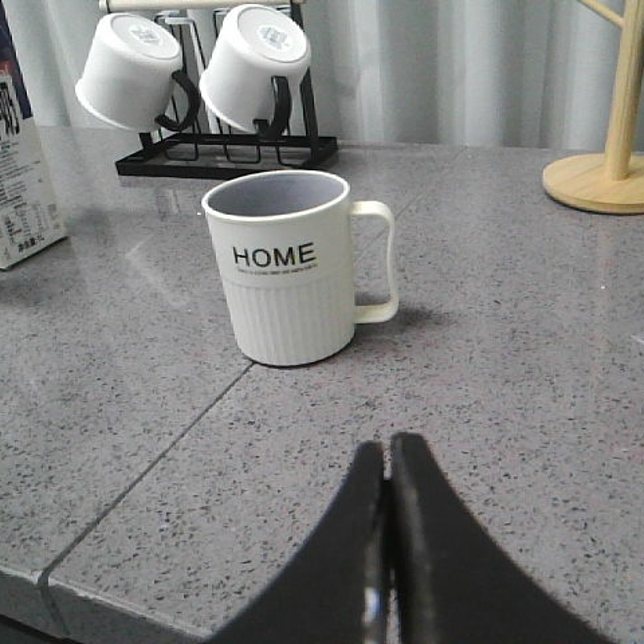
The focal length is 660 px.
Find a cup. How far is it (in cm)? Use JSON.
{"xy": [291, 275], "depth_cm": 36.1}
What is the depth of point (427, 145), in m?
0.782
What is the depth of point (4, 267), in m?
0.541
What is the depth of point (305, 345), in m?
0.386
